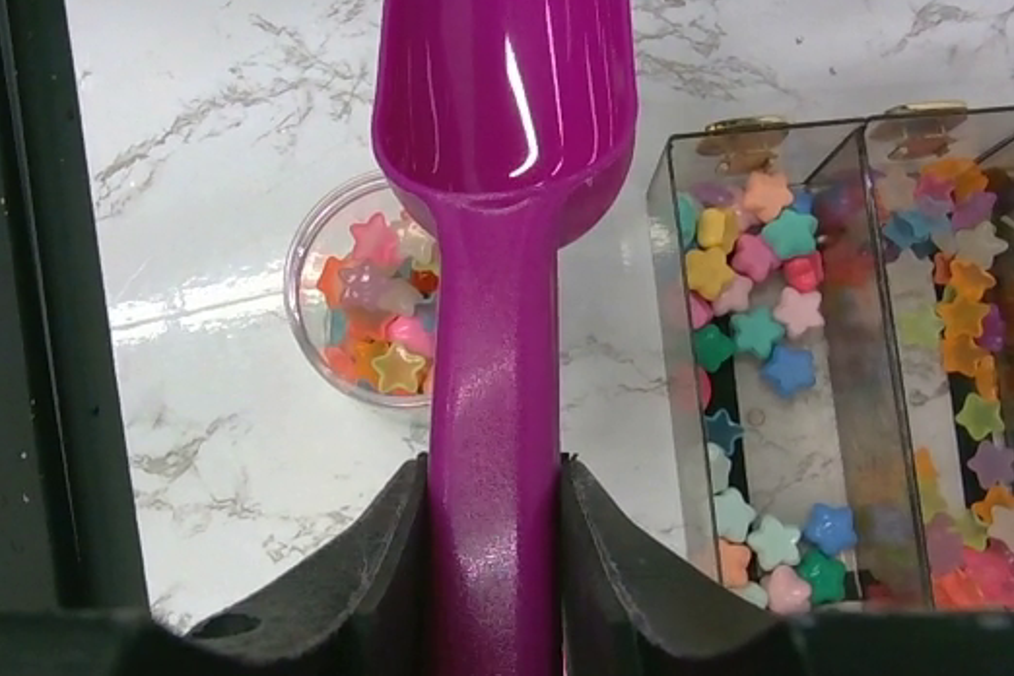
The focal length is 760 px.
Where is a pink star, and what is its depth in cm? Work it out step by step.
Pixel: (795, 311)
Endpoints: (777, 319), (820, 298)
Apparent size = √((820 - 777)² + (319 - 298)²) = 48 px
True size ≈ 2.2 cm
Distance = focal length · true size / apparent size = 760 · 2.2 / 48 = 34.8 cm
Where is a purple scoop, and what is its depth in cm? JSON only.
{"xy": [506, 98], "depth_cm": 18.0}
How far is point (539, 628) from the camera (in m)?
0.120
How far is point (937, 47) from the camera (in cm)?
38.0
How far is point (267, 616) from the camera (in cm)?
7.8
